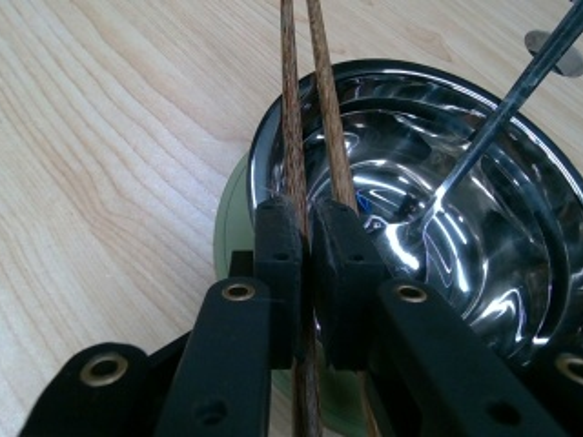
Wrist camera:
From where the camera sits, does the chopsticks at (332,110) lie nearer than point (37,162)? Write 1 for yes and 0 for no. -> 1
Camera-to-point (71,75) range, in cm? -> 18.8 cm from the camera.
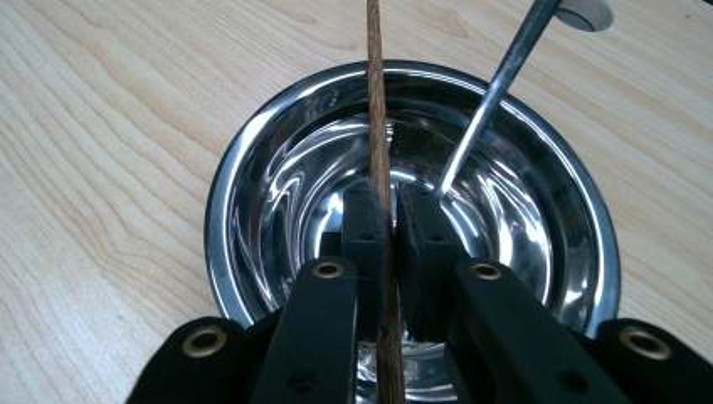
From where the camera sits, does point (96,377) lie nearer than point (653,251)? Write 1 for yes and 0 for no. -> 1
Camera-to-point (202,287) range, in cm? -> 15.5 cm from the camera.
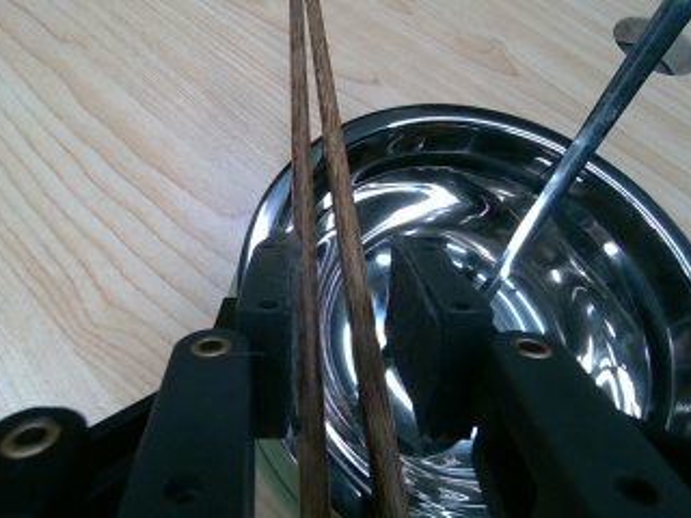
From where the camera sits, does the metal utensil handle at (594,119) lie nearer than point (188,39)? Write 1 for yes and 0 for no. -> 1
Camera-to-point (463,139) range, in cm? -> 16.2 cm from the camera.
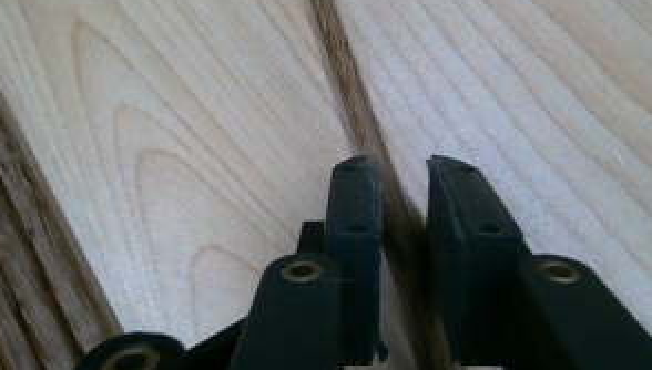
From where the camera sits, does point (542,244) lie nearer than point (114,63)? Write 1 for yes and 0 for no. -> 1
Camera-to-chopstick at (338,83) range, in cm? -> 12.6 cm from the camera.
